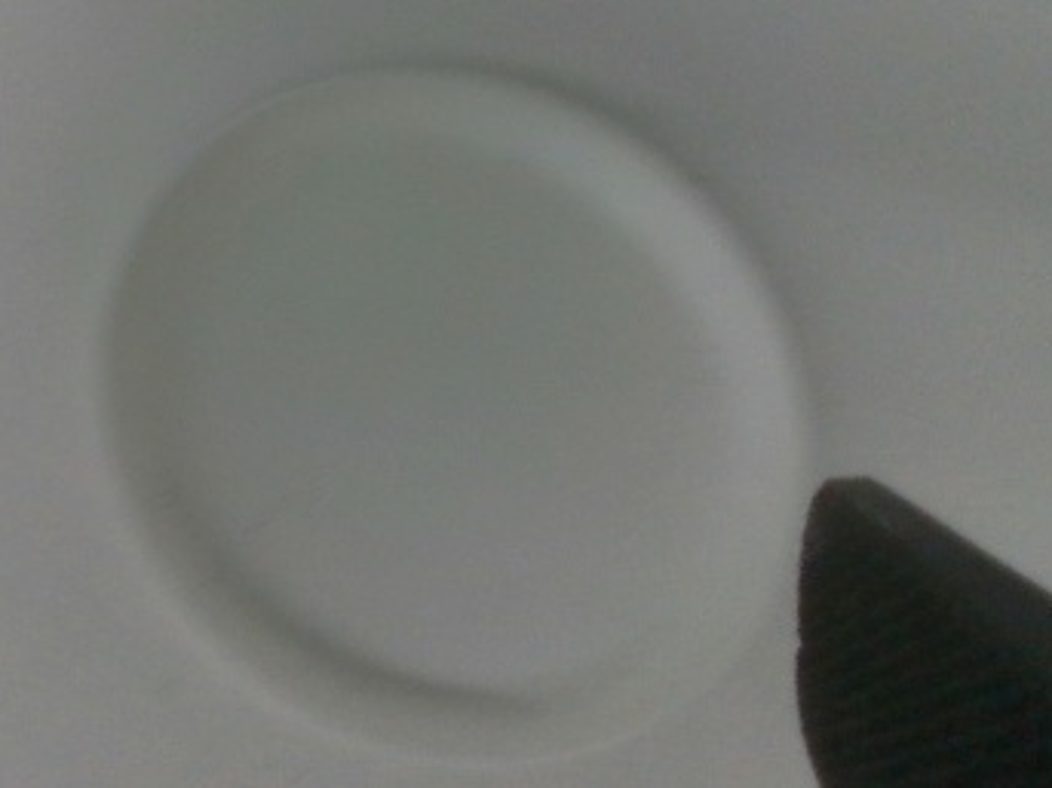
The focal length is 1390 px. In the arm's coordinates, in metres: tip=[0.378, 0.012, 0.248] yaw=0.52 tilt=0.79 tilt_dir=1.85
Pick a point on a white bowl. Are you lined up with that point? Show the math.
White bowl: at (449, 406)
Going straight down, the gripper lands at: (132, 752)
Gap right in the image ~ 0.085 m
Gap up in the image ~ 0.091 m
Image right, in the arm's axes = (cos(yaw), sin(yaw)) = (cos(0.52), sin(0.52)) = (0.868, 0.497)
Image up, in the arm's axes = (-sin(yaw), cos(yaw)) = (-0.497, 0.868)
Move = gap right * image right + gap up * image up = 0.085 * (0.868, 0.497) + 0.091 * (-0.497, 0.868) = (0.029, 0.121) m
New position = tip + move = (0.378, 0.012) + (0.029, 0.121) = (0.407, 0.133) m
Distance to move = sqrt(0.029**2 + 0.121**2) = 0.124 m
Lined up (within 0.02 m)? 0.124 >= 0.02, so no
